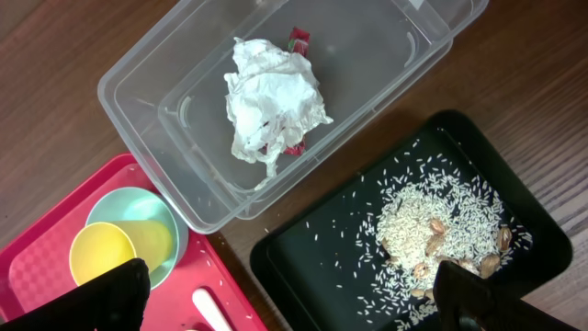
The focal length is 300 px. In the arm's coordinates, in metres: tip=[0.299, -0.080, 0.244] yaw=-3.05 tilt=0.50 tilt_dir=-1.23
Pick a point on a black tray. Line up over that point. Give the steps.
Black tray: pixel (299, 276)
Going straight down, the gripper lands at: (321, 206)
Offset right in the picture ≈ -0.026 m
Offset up in the picture ≈ -0.082 m
Picture right, in the arm's axes = (cos(yaw), sin(yaw)) = (cos(-3.05), sin(-3.05)) = (-0.996, -0.091)
Picture up, in the arm's axes = (-sin(yaw), cos(yaw)) = (0.091, -0.996)
Move = offset right · picture right + offset up · picture up = -0.026 · (-0.996, -0.091) + (-0.082) · (0.091, -0.996) = (0.018, 0.084) m
New position = tip + move = (0.299, -0.080) + (0.018, 0.084) = (0.317, 0.004) m
Distance to move = √(0.018² + 0.084²) = 0.086 m
Lined up to begin with (within 0.02 m)? 0.086 ≥ 0.02, so no
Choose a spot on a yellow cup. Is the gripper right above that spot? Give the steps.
Yellow cup: pixel (113, 242)
Going straight down, the gripper lands at: (321, 206)
Offset right in the picture ≈ -0.222 m
Offset up in the picture ≈ -0.039 m
Picture right, in the arm's axes = (cos(yaw), sin(yaw)) = (cos(-3.05), sin(-3.05)) = (-0.996, -0.091)
Picture up, in the arm's axes = (-sin(yaw), cos(yaw)) = (0.091, -0.996)
Move = offset right · picture right + offset up · picture up = -0.222 · (-0.996, -0.091) + (-0.039) · (0.091, -0.996) = (0.218, 0.059) m
New position = tip + move = (0.299, -0.080) + (0.218, 0.059) = (0.517, -0.021) m
Distance to move = √(0.218² + 0.059²) = 0.226 m
Lined up (within 0.02 m)? 0.226 ≥ 0.02, so no
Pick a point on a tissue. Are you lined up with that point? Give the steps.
Tissue: pixel (274, 99)
Going straight down, the gripper lands at: (321, 206)
Offset right in the picture ≈ -0.048 m
Offset up in the picture ≈ 0.114 m
Picture right, in the arm's axes = (cos(yaw), sin(yaw)) = (cos(-3.05), sin(-3.05)) = (-0.996, -0.091)
Picture up, in the arm's axes = (-sin(yaw), cos(yaw)) = (0.091, -0.996)
Move = offset right · picture right + offset up · picture up = -0.048 · (-0.996, -0.091) + 0.114 · (0.091, -0.996) = (0.058, -0.109) m
New position = tip + move = (0.299, -0.080) + (0.058, -0.109) = (0.357, -0.189) m
Distance to move = √(0.058² + (-0.109)²) = 0.123 m
Lined up (within 0.02 m)? 0.123 ≥ 0.02, so no
